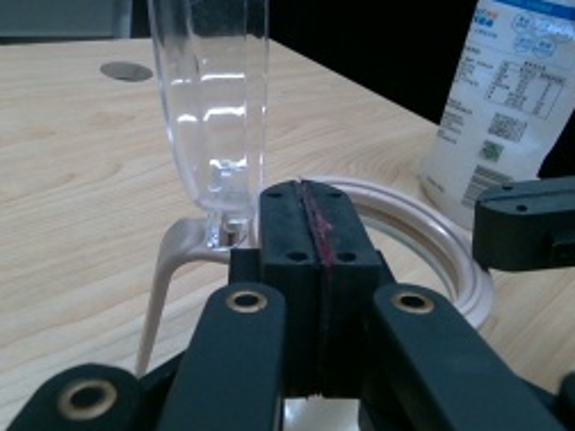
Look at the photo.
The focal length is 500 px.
shallower of the surface at (x=90, y=85) and the surface at (x=238, y=261): The surface at (x=238, y=261)
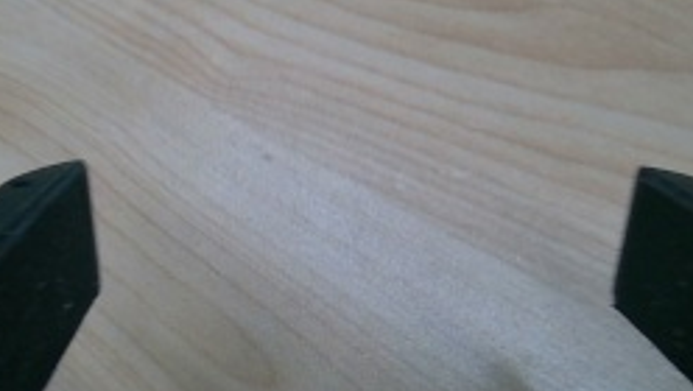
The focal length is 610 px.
shallower of the surface at (x=331, y=26) and the surface at (x=46, y=266): The surface at (x=46, y=266)
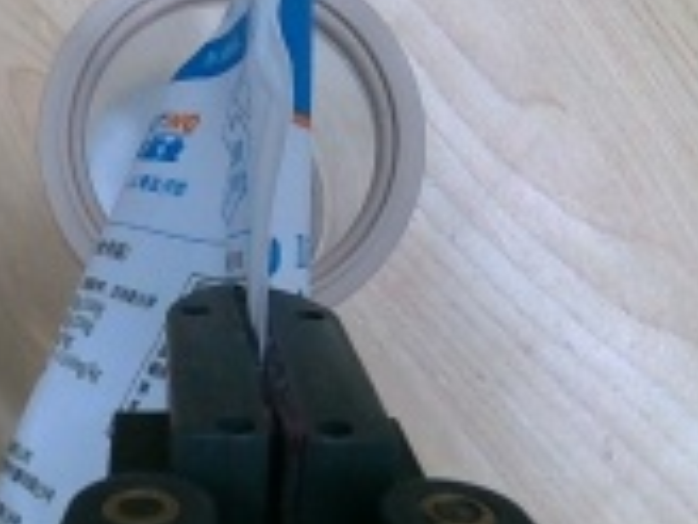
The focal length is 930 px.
shallower of the surface at (x=453, y=168) and the surface at (x=363, y=257): The surface at (x=363, y=257)
